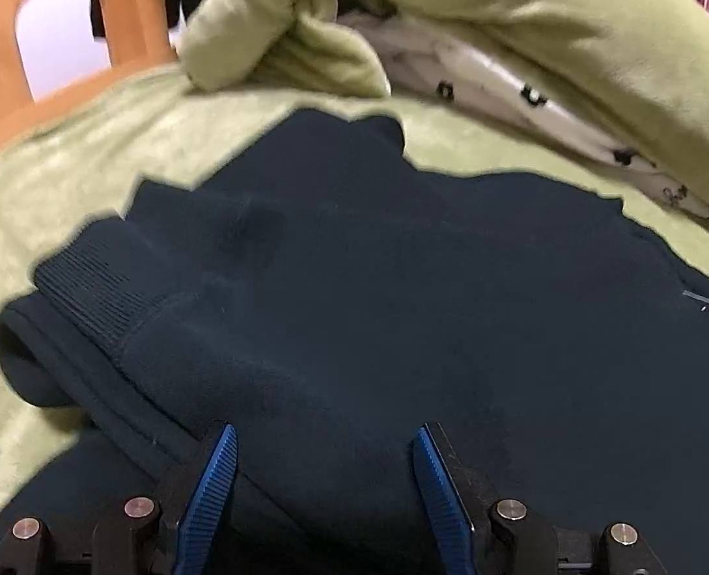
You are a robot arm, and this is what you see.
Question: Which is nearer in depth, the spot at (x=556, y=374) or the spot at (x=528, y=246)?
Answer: I'd say the spot at (x=556, y=374).

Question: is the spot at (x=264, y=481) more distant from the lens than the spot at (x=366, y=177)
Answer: no

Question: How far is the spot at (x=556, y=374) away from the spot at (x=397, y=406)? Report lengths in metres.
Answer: Looks like 0.077 m.

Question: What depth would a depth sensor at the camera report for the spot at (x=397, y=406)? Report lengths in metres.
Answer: 0.125 m from the camera.

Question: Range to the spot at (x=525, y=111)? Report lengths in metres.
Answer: It's 0.340 m away.

